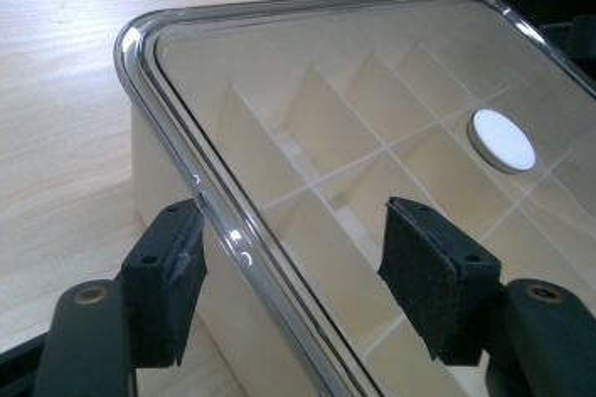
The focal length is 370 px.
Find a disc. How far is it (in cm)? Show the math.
Pixel: (502, 142)
Opposite edges: (472, 114), (527, 169)
Span in pixels = √((527 - 472)² + (169 - 114)²) = 78 px
Real span ≈ 3.5 cm
Distance from the camera = focal length × real span / span in pixels = 370 × 3.5 / 78 = 16.6 cm
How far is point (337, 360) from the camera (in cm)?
8.6
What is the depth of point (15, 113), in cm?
18.2
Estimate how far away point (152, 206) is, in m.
0.154
